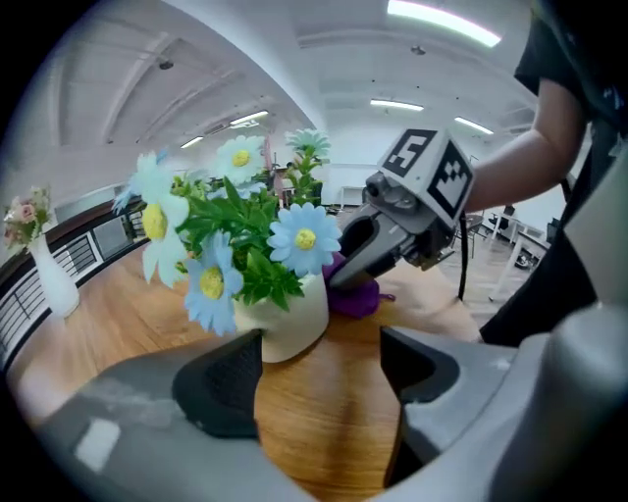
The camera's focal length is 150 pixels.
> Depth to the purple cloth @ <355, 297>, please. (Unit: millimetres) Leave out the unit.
166
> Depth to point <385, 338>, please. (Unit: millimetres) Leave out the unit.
61
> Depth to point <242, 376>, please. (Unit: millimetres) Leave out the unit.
47
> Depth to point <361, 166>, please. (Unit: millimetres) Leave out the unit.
3927
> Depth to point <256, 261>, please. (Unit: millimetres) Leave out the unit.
66
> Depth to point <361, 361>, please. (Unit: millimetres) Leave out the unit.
122
